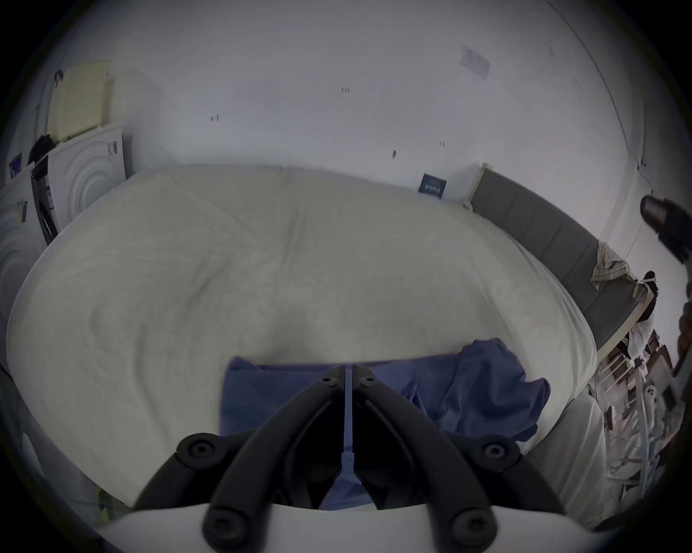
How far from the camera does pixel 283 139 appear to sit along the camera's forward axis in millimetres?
856

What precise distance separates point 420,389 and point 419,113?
1.232 m

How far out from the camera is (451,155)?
3.296 ft

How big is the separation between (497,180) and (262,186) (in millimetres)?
1211

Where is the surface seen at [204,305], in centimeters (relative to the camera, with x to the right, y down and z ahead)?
(-19.9, 4.0, 24.3)

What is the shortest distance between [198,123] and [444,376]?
1373mm

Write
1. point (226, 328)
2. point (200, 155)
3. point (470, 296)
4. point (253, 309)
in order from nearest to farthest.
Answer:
point (226, 328) < point (253, 309) < point (470, 296) < point (200, 155)

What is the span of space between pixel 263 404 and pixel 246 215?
421mm

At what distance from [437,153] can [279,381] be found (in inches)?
51.72

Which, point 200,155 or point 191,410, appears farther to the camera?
point 200,155

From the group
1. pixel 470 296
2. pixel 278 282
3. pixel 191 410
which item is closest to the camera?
pixel 191 410

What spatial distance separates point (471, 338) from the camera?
31.7 centimetres

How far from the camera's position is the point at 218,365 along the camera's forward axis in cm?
19.3

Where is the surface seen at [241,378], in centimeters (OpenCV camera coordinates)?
(-11.0, 10.6, 18.1)

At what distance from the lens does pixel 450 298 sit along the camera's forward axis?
0.386 meters

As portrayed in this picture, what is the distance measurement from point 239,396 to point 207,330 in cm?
10.3

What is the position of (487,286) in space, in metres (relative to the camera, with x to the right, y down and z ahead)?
(0.366, 0.024, 0.454)

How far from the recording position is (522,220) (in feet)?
2.426

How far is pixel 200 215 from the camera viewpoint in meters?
0.399

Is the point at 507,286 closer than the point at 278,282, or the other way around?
the point at 278,282

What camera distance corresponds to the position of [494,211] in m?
0.924

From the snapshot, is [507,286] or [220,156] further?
[220,156]

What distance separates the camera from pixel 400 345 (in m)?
0.279
